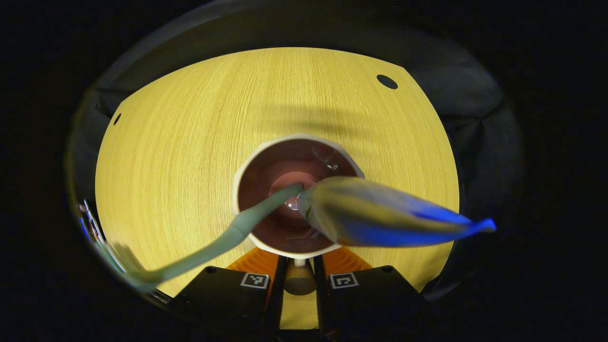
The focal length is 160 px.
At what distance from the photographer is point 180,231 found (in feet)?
0.589

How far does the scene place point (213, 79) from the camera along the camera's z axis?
23.4 centimetres

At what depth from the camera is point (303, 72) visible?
0.249 m

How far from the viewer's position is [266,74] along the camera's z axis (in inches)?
9.53

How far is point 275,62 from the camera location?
250 millimetres

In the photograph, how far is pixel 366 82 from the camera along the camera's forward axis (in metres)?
0.259

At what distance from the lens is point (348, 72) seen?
0.259 meters

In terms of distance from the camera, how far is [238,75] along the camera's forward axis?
238 millimetres
